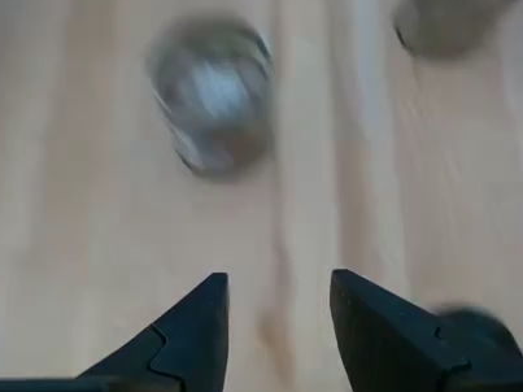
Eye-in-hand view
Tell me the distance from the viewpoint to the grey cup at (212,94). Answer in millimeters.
250 mm
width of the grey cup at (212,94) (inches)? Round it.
3 in
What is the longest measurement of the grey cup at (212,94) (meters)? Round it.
0.11 m
